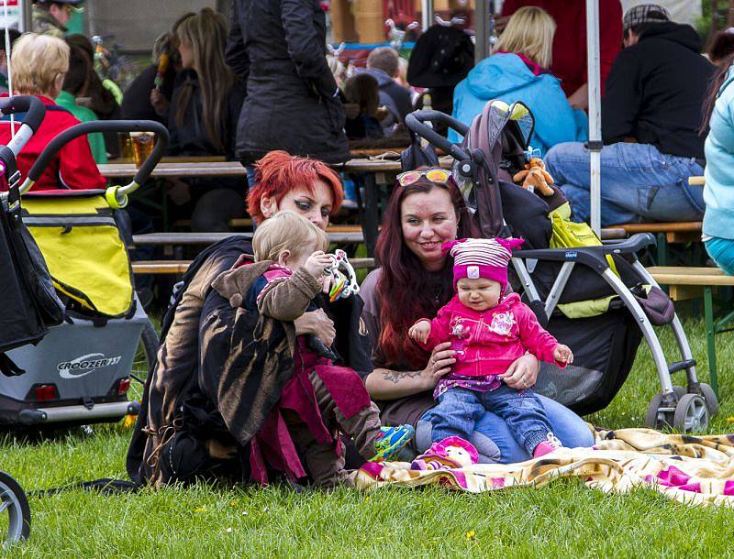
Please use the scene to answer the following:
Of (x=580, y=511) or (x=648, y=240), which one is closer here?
(x=580, y=511)

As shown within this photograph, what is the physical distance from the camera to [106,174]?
15867mm

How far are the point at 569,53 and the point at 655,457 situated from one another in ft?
33.6

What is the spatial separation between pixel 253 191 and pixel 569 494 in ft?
6.11

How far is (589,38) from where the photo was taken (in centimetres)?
1325

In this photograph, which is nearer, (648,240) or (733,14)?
(648,240)

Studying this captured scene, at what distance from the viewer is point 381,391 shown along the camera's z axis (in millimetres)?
9281

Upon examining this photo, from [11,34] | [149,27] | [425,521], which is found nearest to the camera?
[425,521]

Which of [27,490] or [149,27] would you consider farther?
[149,27]

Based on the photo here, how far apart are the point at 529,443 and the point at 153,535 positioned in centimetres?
213

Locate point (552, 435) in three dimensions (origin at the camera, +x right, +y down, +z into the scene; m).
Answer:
(0.71, 0.59, 8.77)

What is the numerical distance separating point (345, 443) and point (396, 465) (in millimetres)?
279

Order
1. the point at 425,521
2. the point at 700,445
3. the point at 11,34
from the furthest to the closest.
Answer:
1. the point at 11,34
2. the point at 700,445
3. the point at 425,521

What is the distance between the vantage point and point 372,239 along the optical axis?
15625mm

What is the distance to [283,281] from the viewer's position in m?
7.21

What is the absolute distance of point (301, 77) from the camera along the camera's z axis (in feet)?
47.3

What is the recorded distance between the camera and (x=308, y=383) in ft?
25.1

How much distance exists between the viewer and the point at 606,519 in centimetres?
711

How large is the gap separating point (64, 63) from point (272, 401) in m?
4.39

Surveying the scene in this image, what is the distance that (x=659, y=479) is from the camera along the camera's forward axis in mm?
7914

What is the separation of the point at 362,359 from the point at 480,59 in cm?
1195

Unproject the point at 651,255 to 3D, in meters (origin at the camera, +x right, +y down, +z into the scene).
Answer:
(2.08, -0.18, 16.89)

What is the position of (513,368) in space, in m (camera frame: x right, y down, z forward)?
(0.56, 0.34, 8.89)
